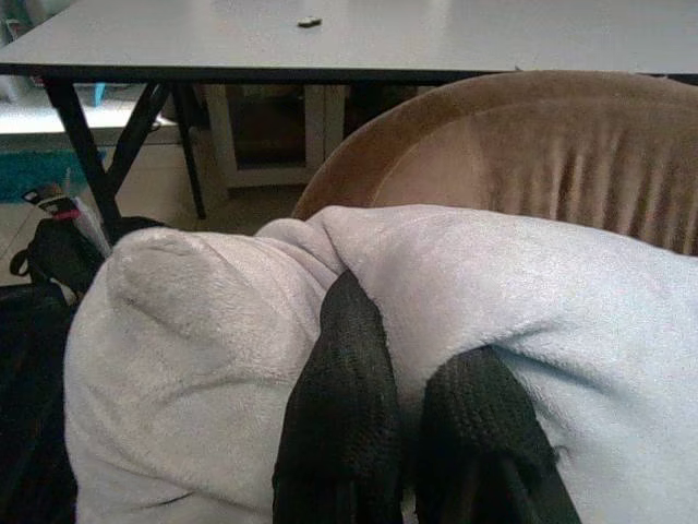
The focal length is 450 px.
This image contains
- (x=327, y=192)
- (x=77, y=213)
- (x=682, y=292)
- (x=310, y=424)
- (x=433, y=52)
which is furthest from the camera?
(x=77, y=213)

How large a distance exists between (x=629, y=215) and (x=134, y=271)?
0.649 m

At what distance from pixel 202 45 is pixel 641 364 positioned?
2.373ft

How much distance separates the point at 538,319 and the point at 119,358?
83 mm

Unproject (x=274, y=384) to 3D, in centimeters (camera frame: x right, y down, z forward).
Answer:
(-1.5, 2.3, 8.7)

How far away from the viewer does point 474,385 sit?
0.062m

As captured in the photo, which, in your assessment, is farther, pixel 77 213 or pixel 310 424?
pixel 77 213

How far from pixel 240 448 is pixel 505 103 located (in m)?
0.589

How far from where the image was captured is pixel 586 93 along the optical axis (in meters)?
0.583

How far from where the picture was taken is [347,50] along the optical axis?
66.3 centimetres

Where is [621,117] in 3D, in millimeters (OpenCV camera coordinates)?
(350, -193, 573)

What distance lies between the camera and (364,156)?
520mm

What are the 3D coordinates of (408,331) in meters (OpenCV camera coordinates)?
(0.009, 0.010, 0.071)

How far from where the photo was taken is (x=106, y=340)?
0.094 m

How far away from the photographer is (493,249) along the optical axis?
0.252 feet

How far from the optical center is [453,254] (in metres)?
0.076

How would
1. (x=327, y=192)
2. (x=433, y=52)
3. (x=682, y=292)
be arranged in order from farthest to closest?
1. (x=433, y=52)
2. (x=327, y=192)
3. (x=682, y=292)

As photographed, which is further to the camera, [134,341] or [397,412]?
[134,341]

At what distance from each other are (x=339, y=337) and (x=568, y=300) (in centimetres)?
3.8

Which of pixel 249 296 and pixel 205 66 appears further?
pixel 205 66

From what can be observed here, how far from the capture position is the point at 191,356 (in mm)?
89

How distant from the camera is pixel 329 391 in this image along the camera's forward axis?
0.208ft

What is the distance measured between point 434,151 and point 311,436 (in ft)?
1.701
